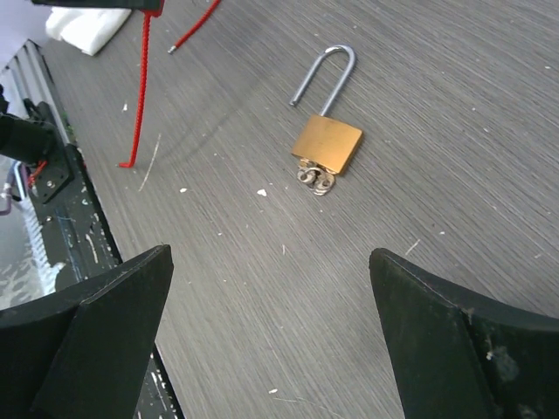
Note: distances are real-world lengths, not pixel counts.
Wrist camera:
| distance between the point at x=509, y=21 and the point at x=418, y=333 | 0.31 metres |
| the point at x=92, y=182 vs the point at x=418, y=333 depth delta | 0.40 metres |
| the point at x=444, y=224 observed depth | 0.27 metres |
